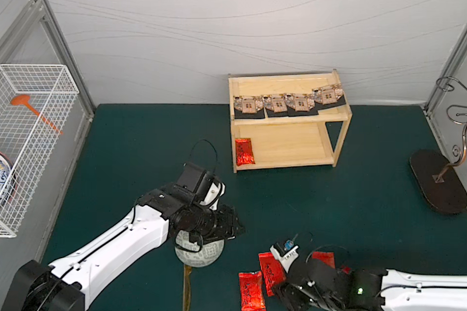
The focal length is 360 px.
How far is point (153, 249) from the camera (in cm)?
57.7
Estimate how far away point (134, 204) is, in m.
0.582
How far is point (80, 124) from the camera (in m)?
1.220
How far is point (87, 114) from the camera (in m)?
1.250
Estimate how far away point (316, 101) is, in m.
0.962
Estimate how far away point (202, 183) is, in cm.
68.8
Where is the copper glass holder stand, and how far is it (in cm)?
(441, 180), 102.6 cm
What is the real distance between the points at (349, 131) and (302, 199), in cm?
23.6
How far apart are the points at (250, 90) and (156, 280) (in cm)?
54.0
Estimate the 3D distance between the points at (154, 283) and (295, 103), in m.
0.567
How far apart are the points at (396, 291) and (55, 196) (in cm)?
95.4
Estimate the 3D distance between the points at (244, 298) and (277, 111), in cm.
45.8
